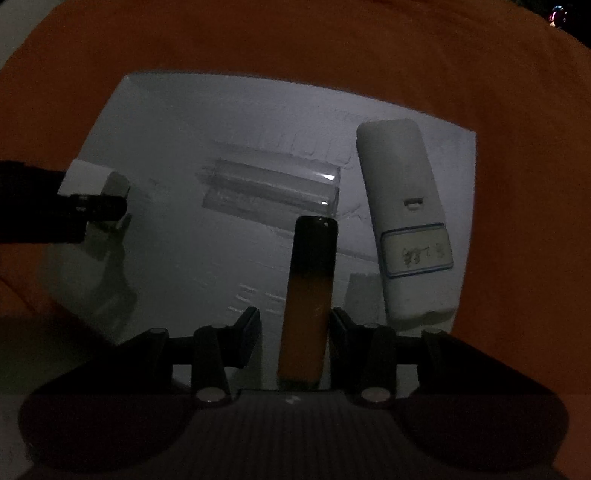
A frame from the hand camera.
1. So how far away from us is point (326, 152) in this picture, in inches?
7.8 inches
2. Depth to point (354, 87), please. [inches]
9.2 inches
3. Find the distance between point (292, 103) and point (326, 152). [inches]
2.2 inches
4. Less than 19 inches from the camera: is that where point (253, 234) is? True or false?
true
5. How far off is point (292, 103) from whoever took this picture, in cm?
21.2 centimetres
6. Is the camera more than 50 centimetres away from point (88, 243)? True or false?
false
